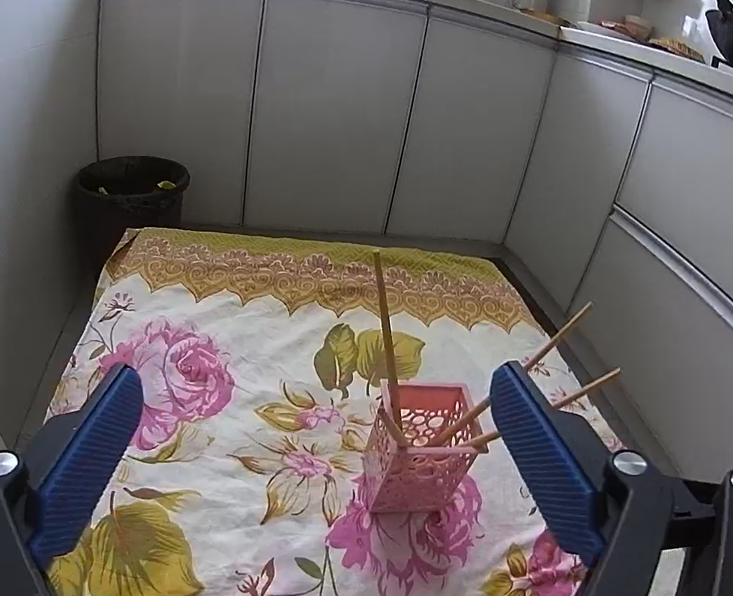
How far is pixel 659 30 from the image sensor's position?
1.214m

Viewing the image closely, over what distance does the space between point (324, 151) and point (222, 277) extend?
2.111 ft

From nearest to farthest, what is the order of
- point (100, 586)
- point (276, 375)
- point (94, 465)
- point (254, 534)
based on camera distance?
point (94, 465) → point (100, 586) → point (254, 534) → point (276, 375)

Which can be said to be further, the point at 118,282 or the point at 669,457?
the point at 669,457

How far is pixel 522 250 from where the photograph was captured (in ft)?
4.444

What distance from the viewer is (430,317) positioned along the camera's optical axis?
637mm

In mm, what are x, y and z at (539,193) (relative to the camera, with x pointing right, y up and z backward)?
(505, 290, -1252)

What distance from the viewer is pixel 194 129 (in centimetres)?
102.2

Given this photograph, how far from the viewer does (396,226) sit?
4.351 ft

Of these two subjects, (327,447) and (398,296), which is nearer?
(327,447)

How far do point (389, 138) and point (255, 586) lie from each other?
3.538ft

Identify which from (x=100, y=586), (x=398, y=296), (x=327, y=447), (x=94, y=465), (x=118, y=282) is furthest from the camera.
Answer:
(x=398, y=296)

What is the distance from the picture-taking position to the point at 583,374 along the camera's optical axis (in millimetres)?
1078

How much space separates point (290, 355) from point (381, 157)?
31.61 inches

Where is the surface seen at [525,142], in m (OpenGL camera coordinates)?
(0.474, 0.440, -1.248)

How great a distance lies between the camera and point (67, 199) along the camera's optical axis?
2.704ft

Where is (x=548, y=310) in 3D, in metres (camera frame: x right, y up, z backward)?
(0.516, -0.045, -1.245)

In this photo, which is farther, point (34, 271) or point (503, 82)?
point (503, 82)

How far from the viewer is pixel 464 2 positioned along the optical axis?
0.968 metres

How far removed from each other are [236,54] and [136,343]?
2.565 feet

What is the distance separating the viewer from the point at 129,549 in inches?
11.36

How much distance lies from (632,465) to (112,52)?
1179 millimetres

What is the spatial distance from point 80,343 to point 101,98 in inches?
30.81
